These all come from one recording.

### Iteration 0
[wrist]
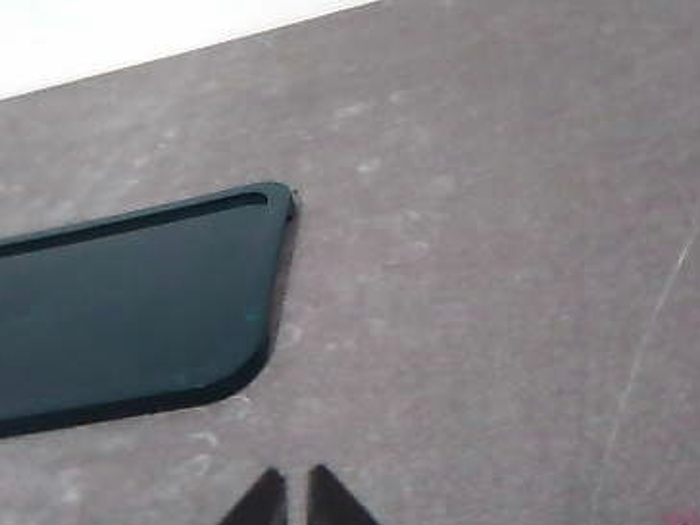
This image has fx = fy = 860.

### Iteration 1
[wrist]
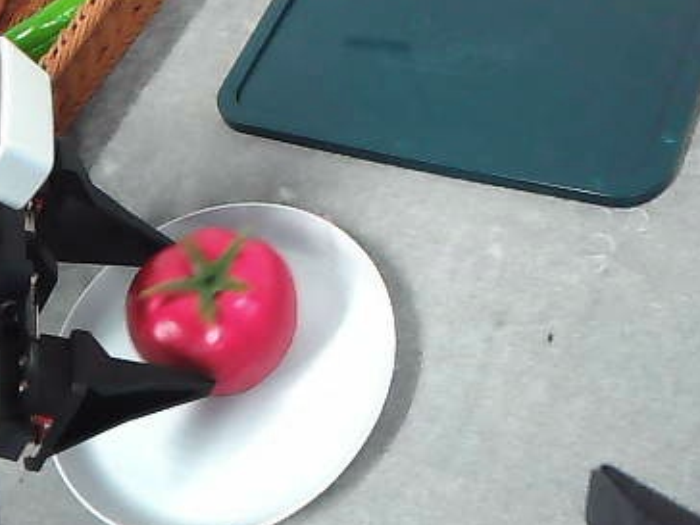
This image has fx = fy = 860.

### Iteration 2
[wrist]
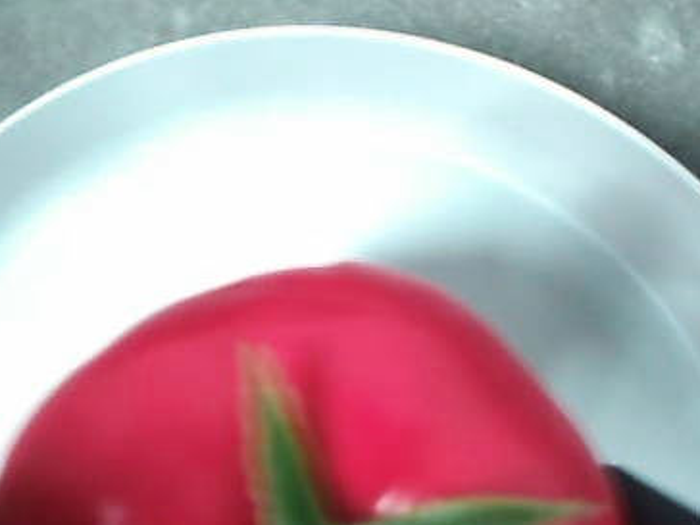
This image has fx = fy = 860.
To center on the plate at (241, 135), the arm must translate left.
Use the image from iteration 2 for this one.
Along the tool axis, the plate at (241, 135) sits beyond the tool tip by 2.2 in.
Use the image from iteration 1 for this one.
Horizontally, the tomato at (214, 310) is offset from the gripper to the left.
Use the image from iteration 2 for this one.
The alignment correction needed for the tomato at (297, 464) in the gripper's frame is 0.0 in to the left and 0.9 in up.
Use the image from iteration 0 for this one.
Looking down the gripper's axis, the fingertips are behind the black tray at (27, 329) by 10.9 in.
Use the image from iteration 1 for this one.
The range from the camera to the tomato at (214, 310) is 15.3 in.
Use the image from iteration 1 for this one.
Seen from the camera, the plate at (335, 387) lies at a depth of 16.5 in.
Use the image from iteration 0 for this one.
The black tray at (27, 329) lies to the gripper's left.
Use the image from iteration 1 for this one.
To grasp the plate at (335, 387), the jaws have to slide right.
